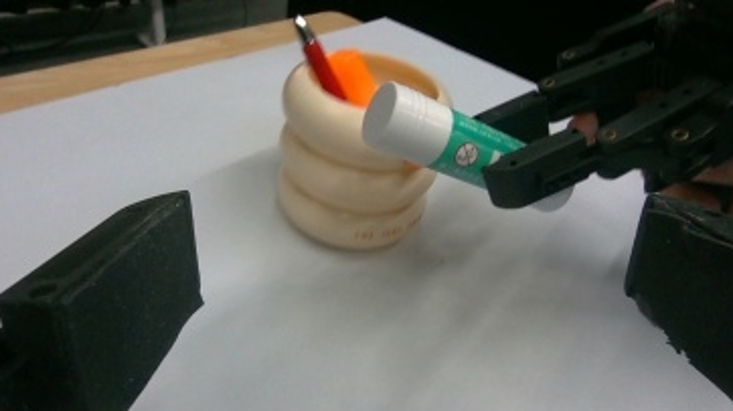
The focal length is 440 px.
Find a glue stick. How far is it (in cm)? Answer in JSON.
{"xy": [420, 130], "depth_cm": 15.9}
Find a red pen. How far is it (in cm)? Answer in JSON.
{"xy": [312, 49], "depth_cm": 24.9}
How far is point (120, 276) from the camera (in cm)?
6.4
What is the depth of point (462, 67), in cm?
56.4
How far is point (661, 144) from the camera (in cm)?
15.7
